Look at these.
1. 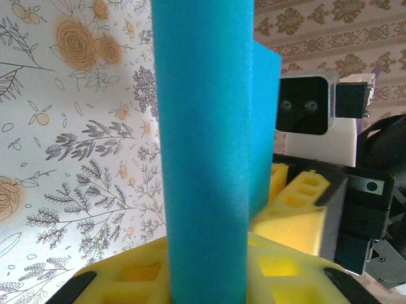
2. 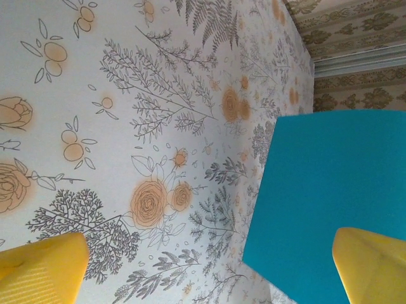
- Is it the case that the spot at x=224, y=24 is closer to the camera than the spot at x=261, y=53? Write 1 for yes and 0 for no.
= 1
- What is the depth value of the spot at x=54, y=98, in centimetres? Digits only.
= 14.7
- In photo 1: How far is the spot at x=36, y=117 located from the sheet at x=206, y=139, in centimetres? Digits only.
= 19.2
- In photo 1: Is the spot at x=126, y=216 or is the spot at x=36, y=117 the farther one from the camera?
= spot at x=126, y=216
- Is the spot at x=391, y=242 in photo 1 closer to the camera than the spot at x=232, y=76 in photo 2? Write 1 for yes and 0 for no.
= 1
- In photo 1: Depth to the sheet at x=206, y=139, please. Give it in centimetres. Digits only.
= 4.3
